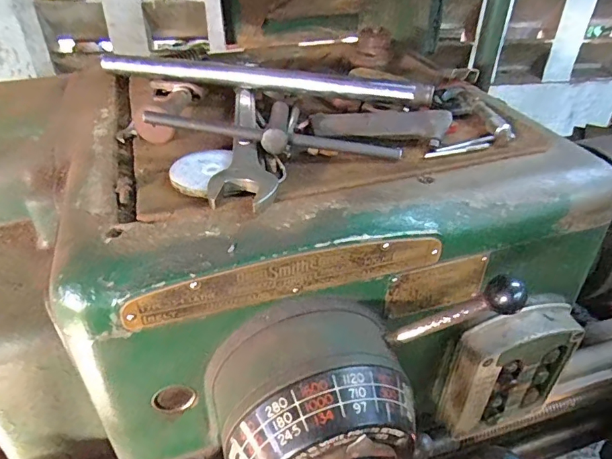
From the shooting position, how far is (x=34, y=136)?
1.626 feet

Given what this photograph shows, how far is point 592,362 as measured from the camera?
67.1cm

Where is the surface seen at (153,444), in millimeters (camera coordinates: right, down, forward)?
(-143, 201, 426)

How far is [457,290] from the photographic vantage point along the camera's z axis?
1.417ft

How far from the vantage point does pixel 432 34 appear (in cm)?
119.4

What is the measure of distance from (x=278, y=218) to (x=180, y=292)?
9.5cm

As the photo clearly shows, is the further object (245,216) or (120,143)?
(120,143)

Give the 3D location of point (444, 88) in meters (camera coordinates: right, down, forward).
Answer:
(0.174, -0.177, 0.569)

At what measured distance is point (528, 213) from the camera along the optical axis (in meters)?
0.406

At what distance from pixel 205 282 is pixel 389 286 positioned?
6.33 inches

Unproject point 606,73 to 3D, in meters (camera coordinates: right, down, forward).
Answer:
(1.163, -0.603, 1.761)

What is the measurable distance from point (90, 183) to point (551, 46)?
1.769 metres

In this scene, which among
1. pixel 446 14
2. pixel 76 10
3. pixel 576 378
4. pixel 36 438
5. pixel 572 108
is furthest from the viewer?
pixel 572 108

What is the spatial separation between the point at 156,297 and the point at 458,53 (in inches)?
58.58

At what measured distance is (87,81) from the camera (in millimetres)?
598

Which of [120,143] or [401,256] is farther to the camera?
[120,143]

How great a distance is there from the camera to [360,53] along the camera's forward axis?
648mm

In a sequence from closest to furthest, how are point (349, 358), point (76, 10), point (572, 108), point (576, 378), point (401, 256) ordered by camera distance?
1. point (349, 358)
2. point (401, 256)
3. point (576, 378)
4. point (76, 10)
5. point (572, 108)

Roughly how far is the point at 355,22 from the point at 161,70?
0.707m

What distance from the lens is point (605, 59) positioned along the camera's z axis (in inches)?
68.87

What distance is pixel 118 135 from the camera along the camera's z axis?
1.571 ft

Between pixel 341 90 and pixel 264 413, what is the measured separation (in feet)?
1.142
